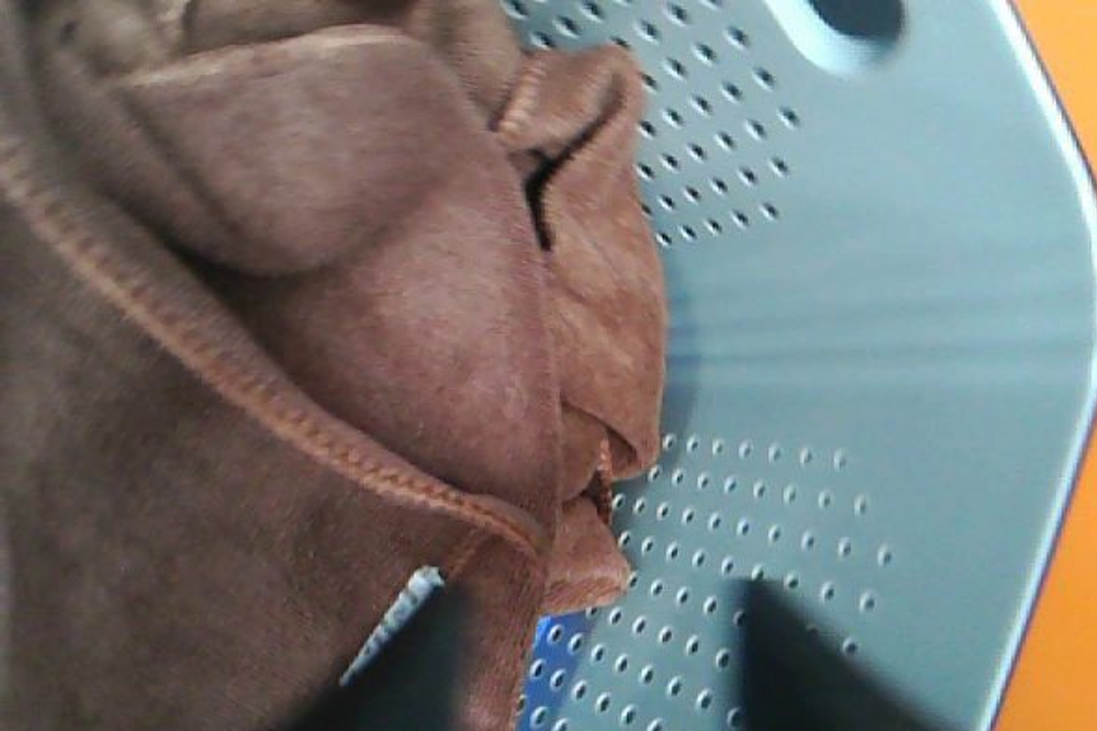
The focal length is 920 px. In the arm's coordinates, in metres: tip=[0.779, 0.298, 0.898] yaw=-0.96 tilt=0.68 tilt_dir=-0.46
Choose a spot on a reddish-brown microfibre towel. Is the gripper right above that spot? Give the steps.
Reddish-brown microfibre towel: pixel (333, 284)
Going straight down, the gripper lands at: (345, 535)
Error right in the picture ~ 0.002 m
Error up in the picture ~ 0.052 m
Picture right, in the arm's axes = (cos(yaw), sin(yaw)) = (cos(-0.96), sin(-0.96)) = (0.574, -0.819)
Picture up, in the arm's axes = (-sin(yaw), cos(yaw)) = (0.819, 0.574)
Move = error right * picture right + error up * picture up = 0.002 * (0.574, -0.819) + 0.052 * (0.819, 0.574) = (0.044, 0.028) m
New position = tip + move = (0.779, 0.298) + (0.044, 0.028) = (0.823, 0.326) m
Length of the move = sqrt(0.044**2 + 0.028**2) = 0.052 m
Lined up (within 0.02 m)? 0.052 >= 0.02, so no
